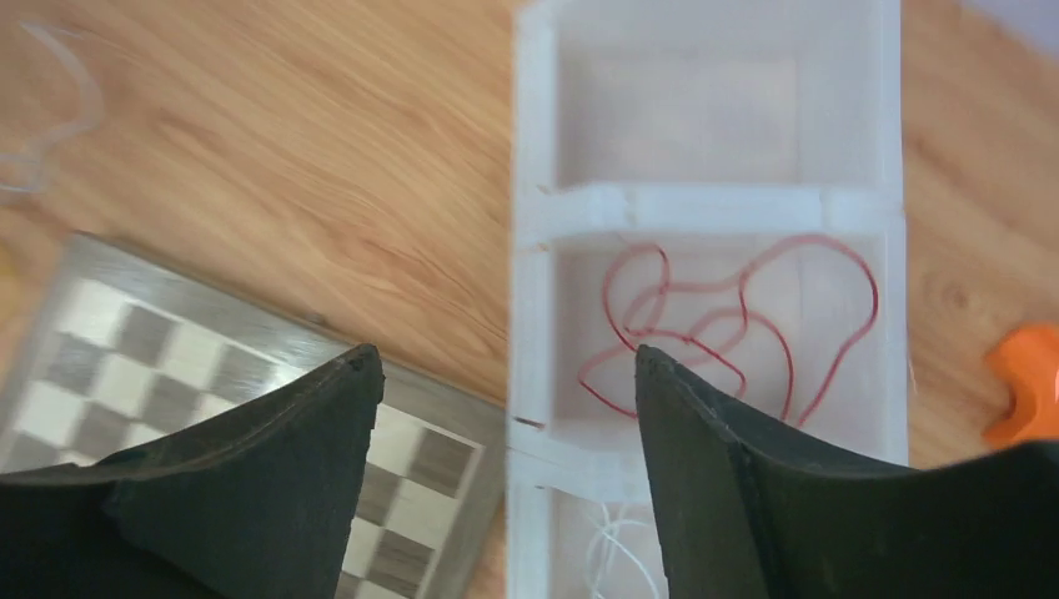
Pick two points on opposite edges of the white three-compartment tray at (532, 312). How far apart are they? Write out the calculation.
Physical span ≈ 18.4 cm
Edges: (512, 299), (906, 299)
Span in pixels = 906 − 512 = 394 px
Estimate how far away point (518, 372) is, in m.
0.28
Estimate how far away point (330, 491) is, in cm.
11.1
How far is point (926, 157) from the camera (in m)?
0.32
